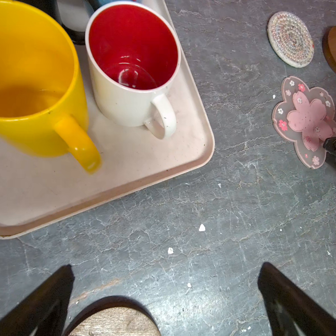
**Question:** Before grasping the brown disc coaster near [114, 321], what lateral and vertical alignment move is needed? Answer in a sentence.
**Answer:** In the wrist camera view, aligning the jaws with the brown disc coaster near [114, 321] takes a move of 2.0 inches left and 5.0 inches down.

**Question:** From the tips of the fingers, how far forward along the approach axis is the brown disc coaster near [114, 321]? Answer in a sentence.
**Answer:** Only counting the approach direction, the brown disc coaster near [114, 321] is forward of the fingertip plane by 1.7 inches.

